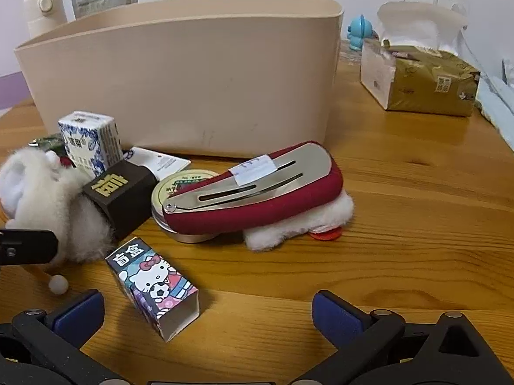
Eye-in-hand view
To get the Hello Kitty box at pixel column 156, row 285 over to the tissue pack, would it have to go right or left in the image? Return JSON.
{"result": "right"}

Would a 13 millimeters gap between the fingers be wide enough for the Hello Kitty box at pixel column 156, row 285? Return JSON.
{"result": false}

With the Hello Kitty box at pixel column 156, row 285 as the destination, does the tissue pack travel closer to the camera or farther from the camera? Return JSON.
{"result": "closer"}

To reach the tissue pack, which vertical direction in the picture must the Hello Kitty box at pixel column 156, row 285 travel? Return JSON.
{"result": "up"}

